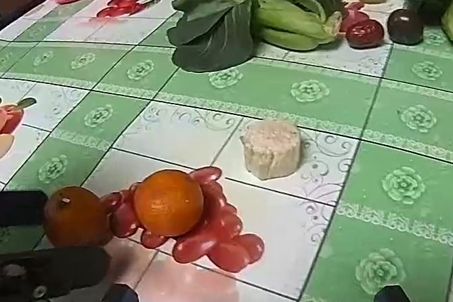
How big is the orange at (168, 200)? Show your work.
True size ≈ 3.0 cm
Edges: (168, 169), (168, 236)
Size in pixels = 236 - 169 = 67 px
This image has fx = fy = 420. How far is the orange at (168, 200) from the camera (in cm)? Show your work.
Depth = focal length · true size / size in pixels = 420 · 3.0 / 67 = 18.8 cm
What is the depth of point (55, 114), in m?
0.274
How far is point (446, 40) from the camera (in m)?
0.278
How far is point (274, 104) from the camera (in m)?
0.245
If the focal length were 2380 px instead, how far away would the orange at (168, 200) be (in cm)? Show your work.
Depth = focal length · true size / size in pixels = 2380 · 3.0 / 67 = 106.6 cm
